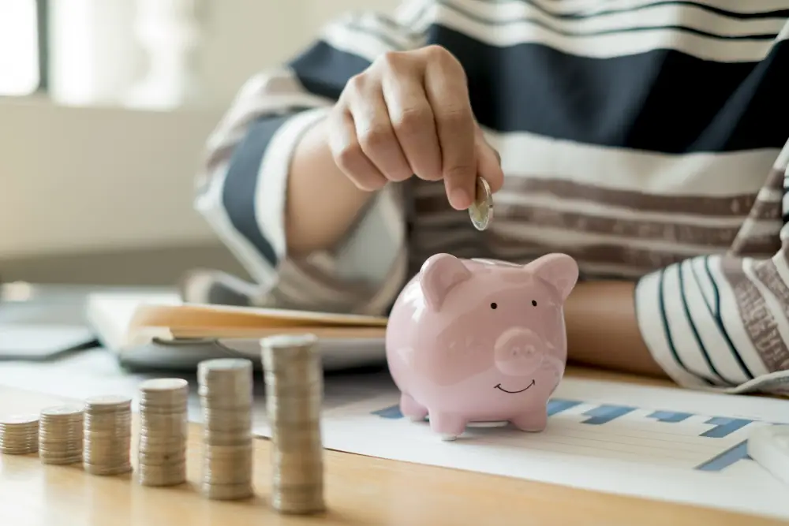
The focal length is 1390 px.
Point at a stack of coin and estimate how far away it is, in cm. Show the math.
Position in the image: (295, 423)
Endpoints: (290, 336), (300, 512)
Size in pixels = sqrt((300 - 290)^2 + (512 - 336)^2) = 176 px
Actual size ≈ 6.8 cm
Depth = focal length * actual size / size in pixels = 1390 * 6.8 / 176 = 53.7 cm
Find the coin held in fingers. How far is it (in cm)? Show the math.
Position in the image: (481, 206)
Endpoints: (480, 229), (484, 179)
Size in pixels = sqrt((484 - 480)^2 + (229 - 179)^2) = 50 px
Actual size ≈ 2.5 cm
Depth = focal length * actual size / size in pixels = 1390 * 2.5 / 50 = 69.5 cm
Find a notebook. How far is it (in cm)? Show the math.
Position in the image: (222, 331)
Endpoints: (90, 324), (383, 341)
Size in pixels = sqrt((383 - 90)^2 + (341 - 324)^2) = 293 px
Actual size ≈ 15.5 cm
Depth = focal length * actual size / size in pixels = 1390 * 15.5 / 293 = 73.5 cm
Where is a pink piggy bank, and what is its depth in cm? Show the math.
Position in the image: (480, 341)
Endpoints: (400, 402), (577, 268)
Size in pixels = sqrt((577 - 400)^2 + (402 - 268)^2) = 222 px
Actual size ≈ 10.2 cm
Depth = focal length * actual size / size in pixels = 1390 * 10.2 / 222 = 63.9 cm
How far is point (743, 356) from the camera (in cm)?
74.9
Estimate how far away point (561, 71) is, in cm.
92.2
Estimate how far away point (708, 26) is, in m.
0.874
